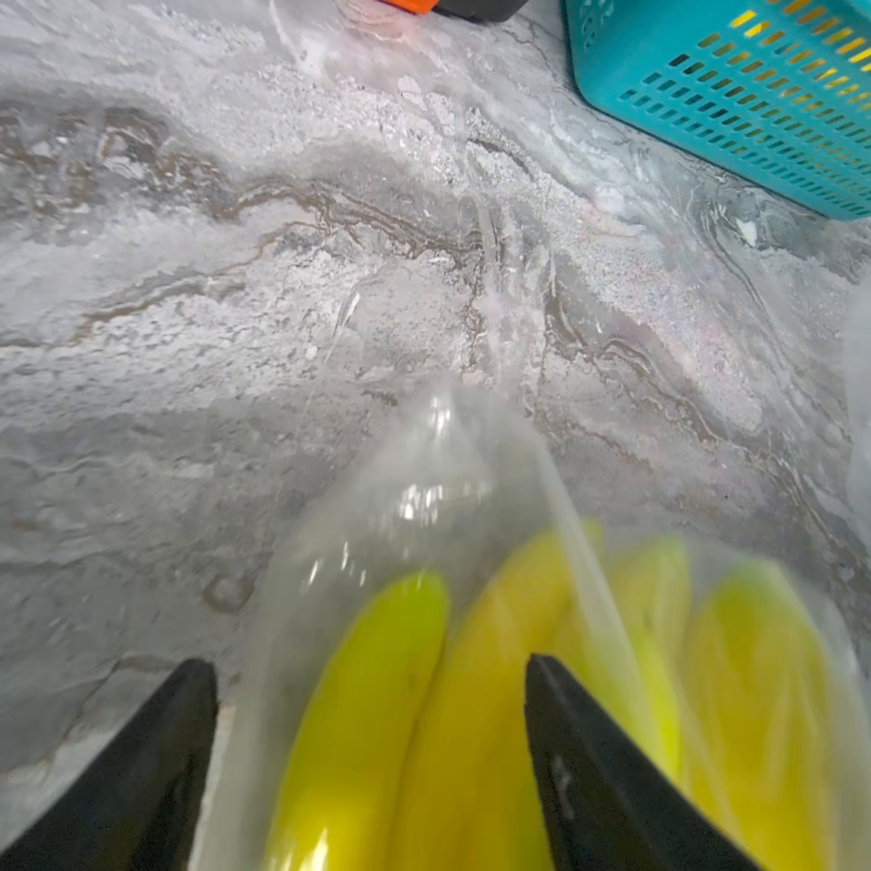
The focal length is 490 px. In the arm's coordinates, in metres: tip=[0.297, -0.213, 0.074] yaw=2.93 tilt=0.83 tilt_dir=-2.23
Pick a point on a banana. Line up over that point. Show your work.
Banana: pixel (337, 796)
Going straight down, the gripper lands at: (287, 638)
Error right in the image ≈ 0.004 m
Error up in the image ≈ -0.028 m
Image right, in the arm's axes = (cos(yaw), sin(yaw)) = (cos(2.93), sin(2.93)) = (-0.978, 0.210)
Image up, in the arm's axes = (-sin(yaw), cos(yaw)) = (-0.210, -0.978)
Move = error right × image right + error up × image up = 0.004 × (-0.978, 0.210) + (-0.028) × (-0.210, -0.978) = (0.002, 0.028) m
New position = tip + move = (0.297, -0.213) + (0.002, 0.028) = (0.299, -0.185) m
Length of the move = √(0.002² + 0.028²) = 0.028 m
Lined up to begin with (within 0.02 m)? 0.028 ≥ 0.02, so no
